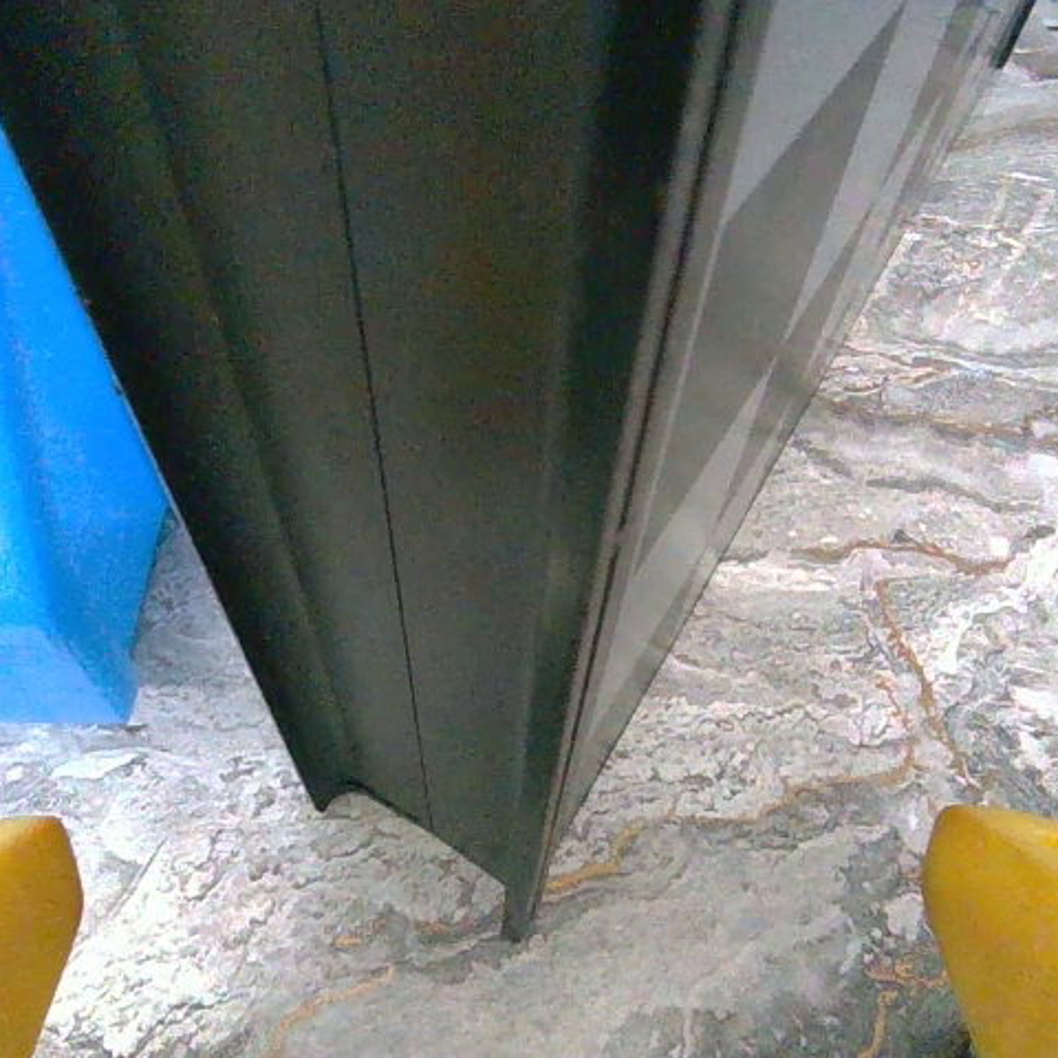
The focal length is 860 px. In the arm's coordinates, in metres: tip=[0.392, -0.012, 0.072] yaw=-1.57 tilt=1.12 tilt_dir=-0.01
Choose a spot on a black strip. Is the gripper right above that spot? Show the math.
Black strip: at (450, 397)
Where the gripper would land: (500, 970)
Gap right in the picture ≈ -0.004 m
Gap up in the picture ≈ 0.013 m
Picture right, in the arm's axes = (cos(yaw), sin(yaw)) = (cos(-1.57), sin(-1.57)) = (0.001, -1.000)
Picture up, in the arm's axes = (-sin(yaw), cos(yaw)) = (1.000, 0.001)
Move = gap right * picture right + gap up * picture up = -0.004 * (0.001, -1.000) + 0.013 * (1.000, 0.001) = (0.013, 0.004) m
Goal = tip + move = (0.392, -0.012) + (0.013, 0.004) = (0.405, -0.008) m
Distance to move = sqrt(0.013^2 + 0.004^2) = 0.014 m
Lined up (within 0.02 m)? 0.014 < 0.02, so yes
